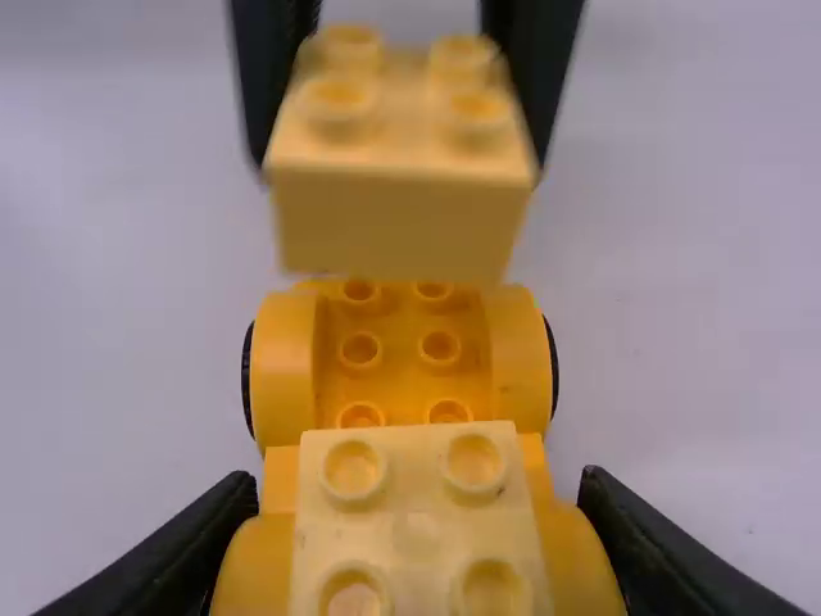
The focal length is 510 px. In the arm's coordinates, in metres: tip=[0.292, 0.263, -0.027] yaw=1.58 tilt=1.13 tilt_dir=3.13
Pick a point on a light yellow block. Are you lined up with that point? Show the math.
Light yellow block: pixel (413, 515)
Where the gripper would land if lowered straight down: (415, 498)
Offset right in the picture ~ -0.001 m
Offset up in the picture ~ -0.011 m
Picture right, in the arm's axes = (cos(yaw), sin(yaw)) = (cos(1.58), sin(1.58)) = (-0.009, 1.000)
Picture up, in the arm's axes = (-sin(yaw), cos(yaw)) = (-1.000, -0.009)
Move = offset right * picture right + offset up * picture up = -0.001 * (-0.009, 1.000) + (-0.011) * (-1.000, -0.009) = (0.011, -0.001) m
Target = tip + move = (0.292, 0.263) + (0.011, -0.001) = (0.303, 0.262) m
Length of the move = sqrt(0.011**2 + (-0.001)**2) = 0.011 m
Lined up (within 0.02 m)? 0.011 < 0.02, so yes
